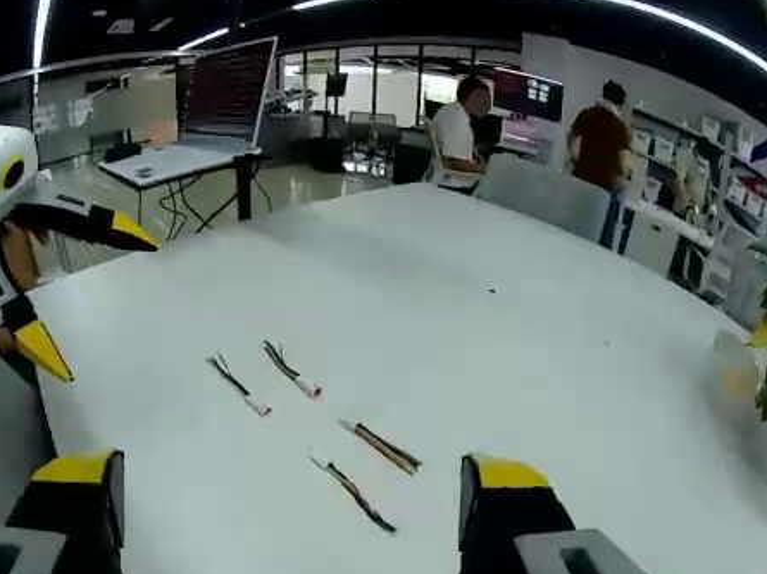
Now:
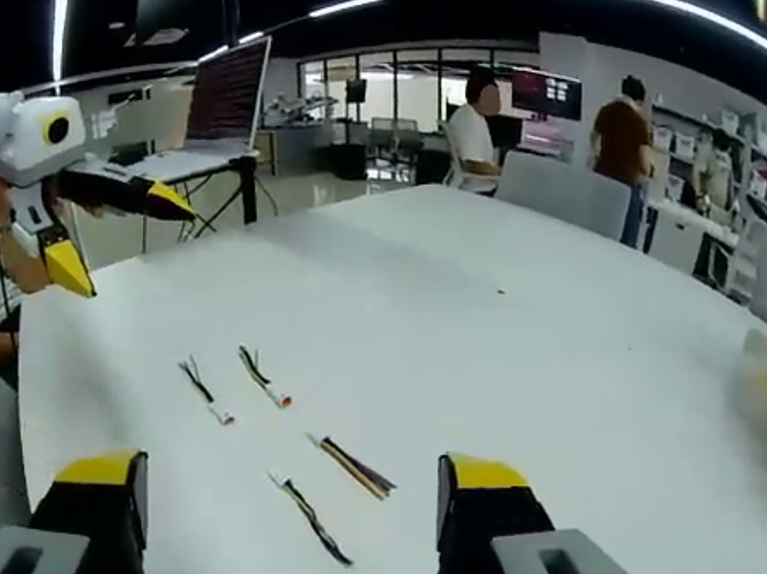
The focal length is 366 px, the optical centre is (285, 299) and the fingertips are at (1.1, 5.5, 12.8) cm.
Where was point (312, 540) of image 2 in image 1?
[357, 512]
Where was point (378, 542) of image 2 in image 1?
[412, 510]
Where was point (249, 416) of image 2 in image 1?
[283, 406]
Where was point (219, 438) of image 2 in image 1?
[257, 428]
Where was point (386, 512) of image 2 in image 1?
[418, 488]
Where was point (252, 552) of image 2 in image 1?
[306, 528]
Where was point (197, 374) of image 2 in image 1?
[227, 369]
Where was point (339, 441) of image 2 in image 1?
[368, 426]
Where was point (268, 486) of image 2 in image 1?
[310, 469]
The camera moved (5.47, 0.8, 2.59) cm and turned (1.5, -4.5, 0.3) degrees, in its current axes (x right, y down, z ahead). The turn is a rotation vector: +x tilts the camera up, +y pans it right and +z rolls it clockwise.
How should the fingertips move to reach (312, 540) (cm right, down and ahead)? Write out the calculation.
Match in image 1: (357, 512)
Lens distortion: too large to triangulate
Depth ~ 19.5 cm
Right of the camera ~ 1.7 cm
Down from the camera ~ 15.2 cm
Offset = (right, down, depth) - fingertips = (1.7, 15.2, 19.5) - (1.1, 5.5, 12.8) = (0.6, 9.7, 6.7) cm
Would the fingertips close on that exact spot? no
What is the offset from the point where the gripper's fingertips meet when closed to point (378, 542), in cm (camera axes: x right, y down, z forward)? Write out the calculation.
Match in image 1: (412, 510)
Lens distortion: too large to triangulate
Depth ~ 18.9 cm
Right of the camera ~ 5.9 cm
Down from the camera ~ 15.3 cm
Offset = (right, down, depth) - fingertips = (5.9, 15.3, 18.9) - (1.1, 5.5, 12.8) = (4.8, 9.8, 6.1) cm
Would the fingertips close on that exact spot? no
